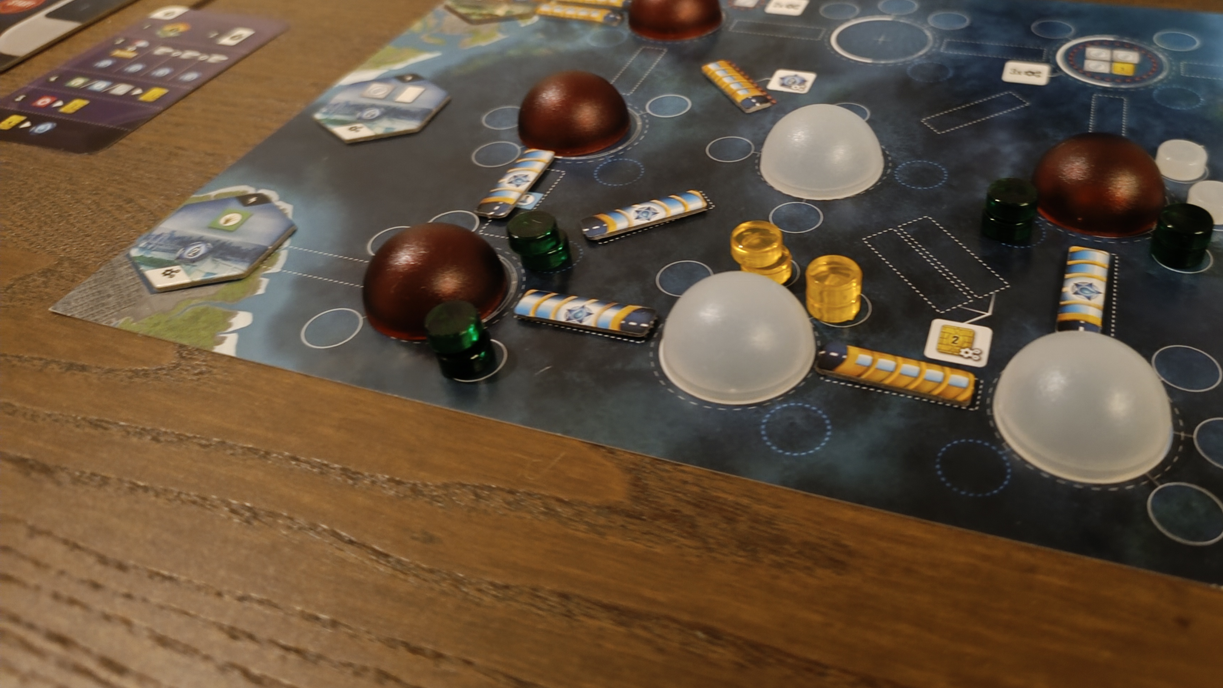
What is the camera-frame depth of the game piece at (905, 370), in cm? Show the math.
Opposite edges: (816, 356), (976, 391)
Real span across the view: about 3.2 cm
Apparent span = sqrt((976 - 816)^2 + (391 - 356)^2) = 164 px
Focal length: about 1000 px
Depth = focal length * real span / apparent span = 1000 * 3.2 / 164 = 19.5 cm
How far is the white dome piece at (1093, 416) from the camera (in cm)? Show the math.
Opposite edges: (992, 407), (1171, 407)
Real span across the view: about 3.3 cm
Apparent span = 1171 - 992 = 179 px
Depth = focal length * real span / apparent span = 1000 * 3.3 / 179 = 18.4 cm
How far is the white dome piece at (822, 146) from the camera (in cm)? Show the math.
Opposite edges: (760, 156), (883, 156)
Real span across the view: about 3.0 cm
Apparent span = 883 - 760 = 123 px
Depth = focal length * real span / apparent span = 1000 * 3.0 / 123 = 24.4 cm
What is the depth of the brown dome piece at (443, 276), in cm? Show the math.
Opposite edges: (363, 281), (508, 281)
Real span across the view: about 3.1 cm
Apparent span = 508 - 363 = 145 px
Depth = focal length * real span / apparent span = 1000 * 3.1 / 145 = 21.4 cm
